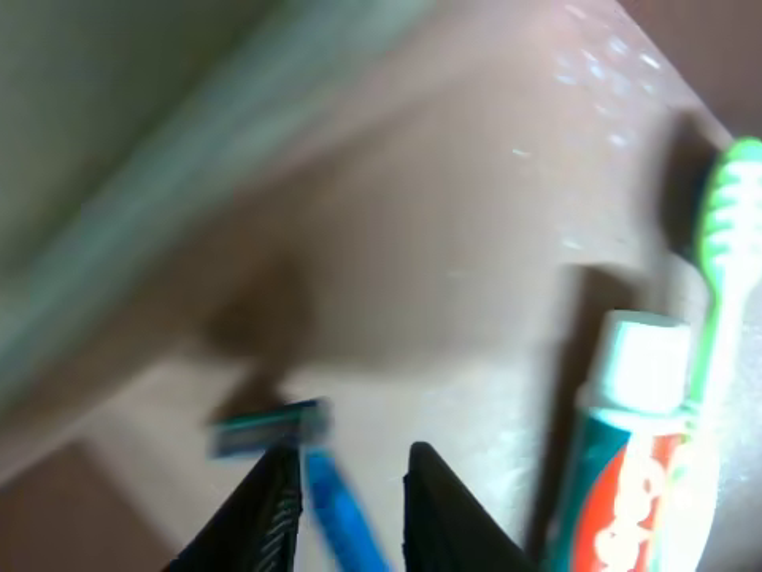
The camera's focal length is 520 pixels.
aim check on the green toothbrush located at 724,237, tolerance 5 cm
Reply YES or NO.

NO

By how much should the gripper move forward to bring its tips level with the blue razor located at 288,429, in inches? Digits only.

1.5

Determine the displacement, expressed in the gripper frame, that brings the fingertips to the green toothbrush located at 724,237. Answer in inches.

3.4 right, 1.3 up and 1.4 forward

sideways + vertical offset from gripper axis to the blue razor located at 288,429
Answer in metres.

0.013 left and 0.025 down

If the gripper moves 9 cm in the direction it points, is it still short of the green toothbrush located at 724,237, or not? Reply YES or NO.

NO

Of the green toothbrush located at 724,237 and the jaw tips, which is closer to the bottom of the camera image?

the jaw tips

